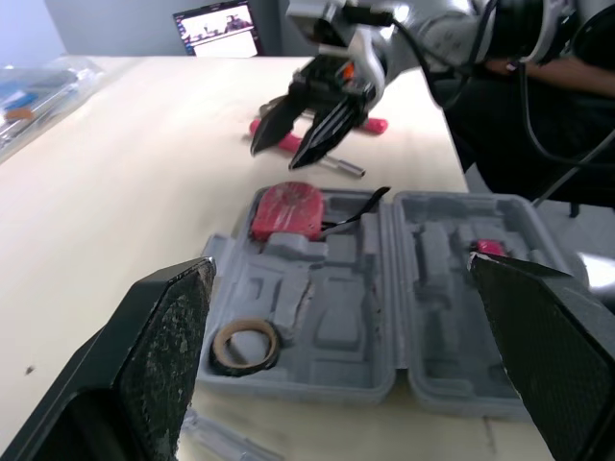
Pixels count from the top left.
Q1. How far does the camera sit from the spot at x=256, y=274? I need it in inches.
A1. 10.9

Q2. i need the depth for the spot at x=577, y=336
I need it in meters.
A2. 0.062

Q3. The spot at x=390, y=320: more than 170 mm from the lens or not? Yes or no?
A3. yes

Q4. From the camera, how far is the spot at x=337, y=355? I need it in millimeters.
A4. 224

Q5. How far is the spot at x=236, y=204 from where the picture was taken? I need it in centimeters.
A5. 36.3

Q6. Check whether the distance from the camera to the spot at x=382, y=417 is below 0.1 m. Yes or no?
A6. no

